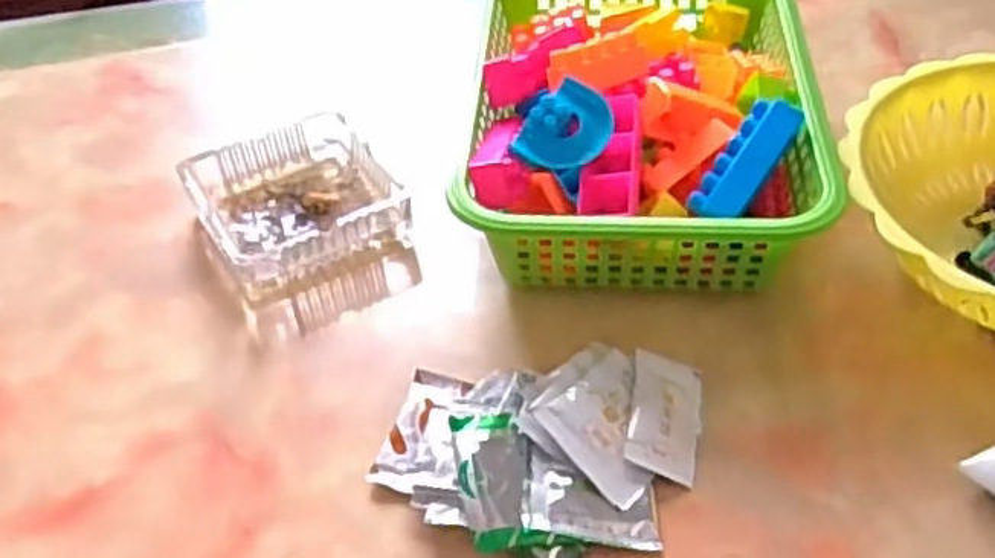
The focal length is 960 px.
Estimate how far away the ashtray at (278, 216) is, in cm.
62.6
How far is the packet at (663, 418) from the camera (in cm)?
50.3
